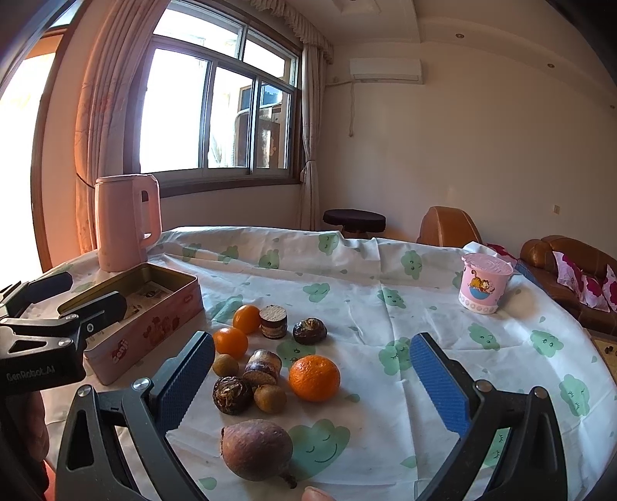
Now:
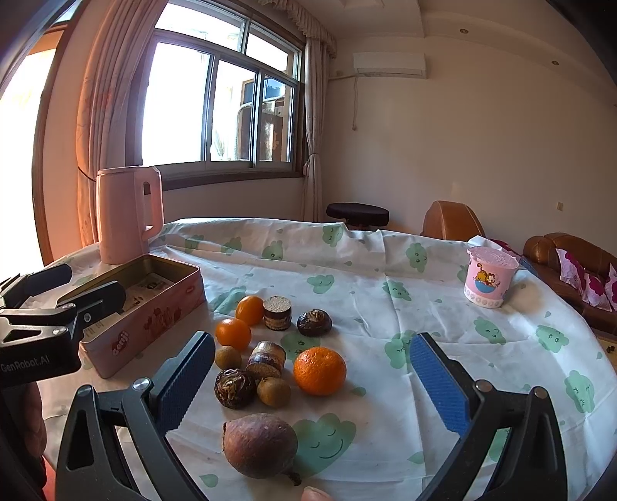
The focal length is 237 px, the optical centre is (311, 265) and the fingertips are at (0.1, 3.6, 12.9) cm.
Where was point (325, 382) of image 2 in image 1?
[320, 389]
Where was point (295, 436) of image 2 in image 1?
[290, 441]
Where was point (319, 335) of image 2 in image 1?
[314, 343]
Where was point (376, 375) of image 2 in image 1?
[370, 381]
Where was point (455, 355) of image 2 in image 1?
[453, 357]
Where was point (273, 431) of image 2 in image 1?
[269, 435]
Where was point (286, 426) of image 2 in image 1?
[282, 431]
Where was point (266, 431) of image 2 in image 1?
[262, 436]
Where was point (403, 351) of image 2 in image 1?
[397, 358]
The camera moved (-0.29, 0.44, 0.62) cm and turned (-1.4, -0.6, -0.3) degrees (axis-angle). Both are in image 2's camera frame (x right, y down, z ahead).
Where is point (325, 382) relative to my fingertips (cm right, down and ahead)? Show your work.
Match in image 1: (320, 389)
Lens distortion: too large to triangulate
Depth by eye: about 17.4 cm
Right of the camera: about 1.2 cm
Down from the camera: about 9.4 cm
From the fingertips = (right, down, depth) - fingertips = (1.2, 9.4, 17.4) - (0.1, 3.6, 12.9) = (1.1, 5.8, 4.5) cm
Between the fingers? no
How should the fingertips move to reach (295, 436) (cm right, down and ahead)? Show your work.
Match in image 1: (290, 441)
Lens distortion: too large to triangulate
Depth by eye: about 12.2 cm
Right of the camera: about -1.0 cm
Down from the camera: about 10.9 cm
From the fingertips = (right, down, depth) - fingertips = (-1.0, 10.9, 12.2) - (0.1, 3.6, 12.9) = (-1.1, 7.3, -0.7) cm
Between the fingers? no
